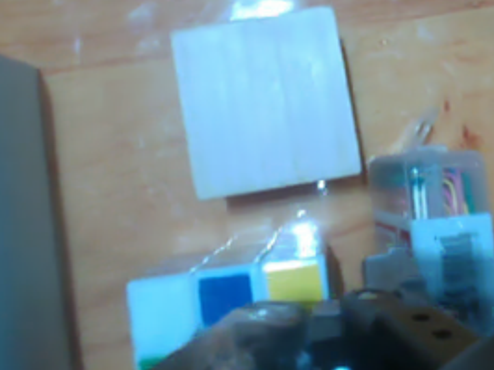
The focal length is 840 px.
Operator: How broad is the pale block at pixel 260,67? (in cm) Number only.
Robot: 4.7
Operator: How far off is the pale block at pixel 260,67 from whoever took this picture? (in cm) Number only.
Robot: 24.1
